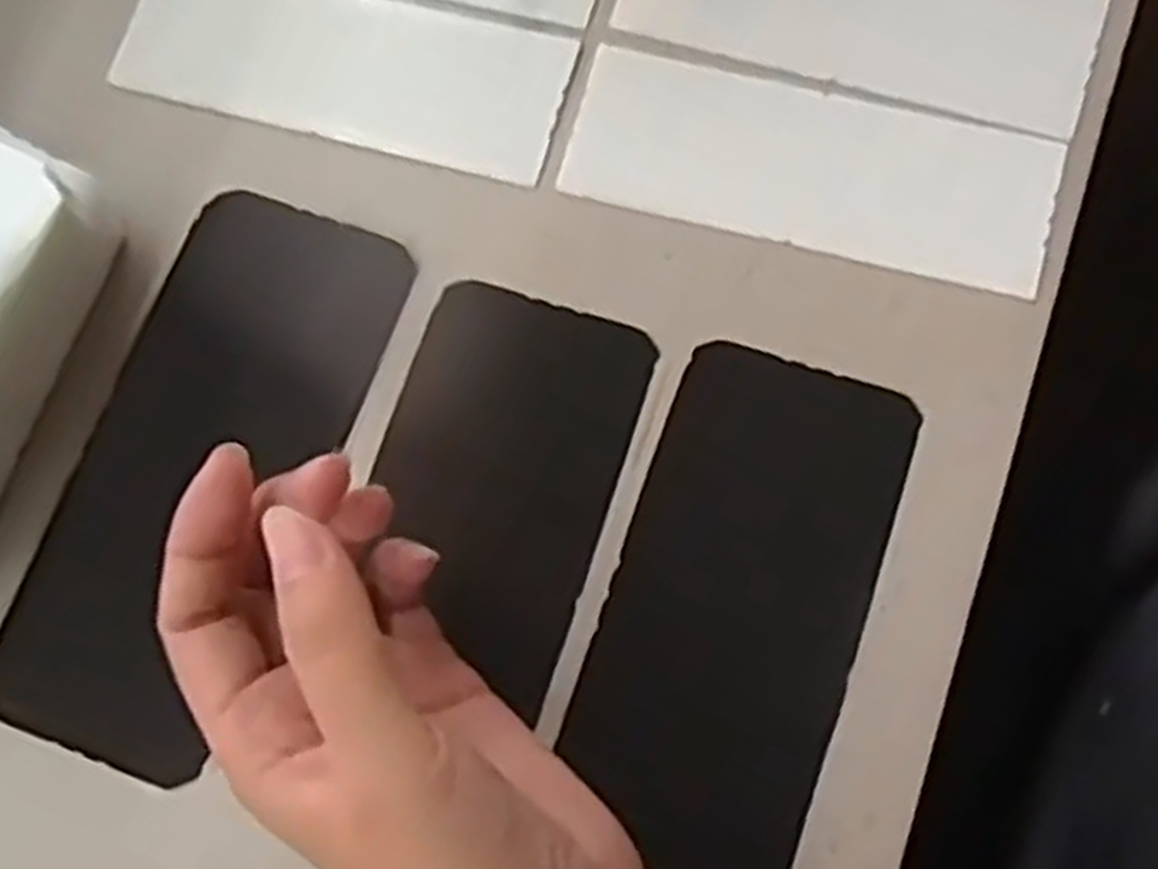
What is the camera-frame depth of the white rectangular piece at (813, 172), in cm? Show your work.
Edge pixels: (574, 120), (1051, 223)
Real size across the line of sight ≈ 15.0 cm
Size in the image = sqrt((1051 - 574)^2 + (223 - 120)^2) = 488 px
Focal length ≈ 1120 px
Depth = focal length * real size / size in the image = 1120 * 15.0 / 488 = 34.4 cm
